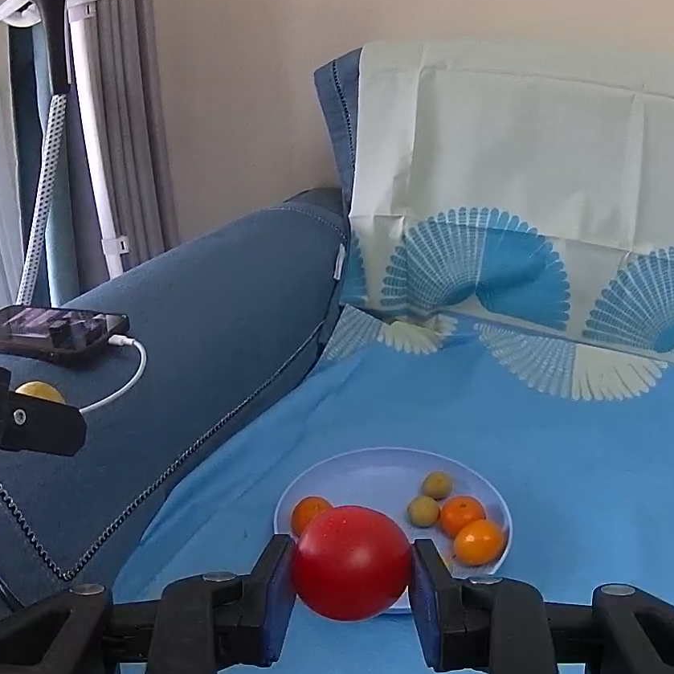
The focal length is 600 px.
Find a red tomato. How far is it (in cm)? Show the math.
Pixel: (351, 561)
Edges: (344, 621), (361, 507)
Size in pixels = √((361 - 344)² + (621 - 507)²) = 115 px
Physical size ≈ 2.5 cm
Depth = focal length × physical size / size in pixels = 600 × 2.5 / 115 = 13.0 cm
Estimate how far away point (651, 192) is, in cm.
65.9
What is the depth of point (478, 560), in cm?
44.8
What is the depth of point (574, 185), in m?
0.692
